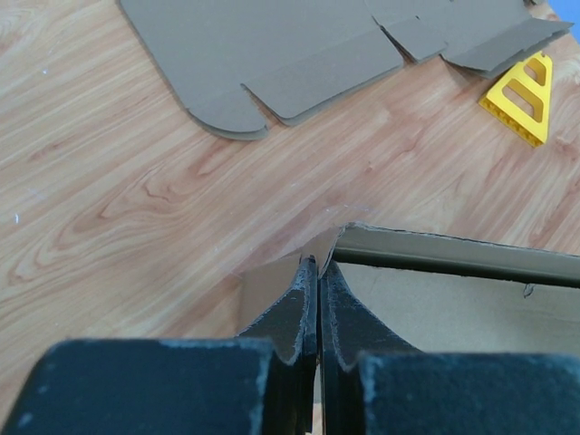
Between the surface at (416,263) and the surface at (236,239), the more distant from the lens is the surface at (236,239).
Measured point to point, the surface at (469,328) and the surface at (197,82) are 30.8 centimeters apart.
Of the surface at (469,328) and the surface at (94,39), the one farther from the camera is the surface at (94,39).
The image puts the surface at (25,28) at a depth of 34.7 centimeters.
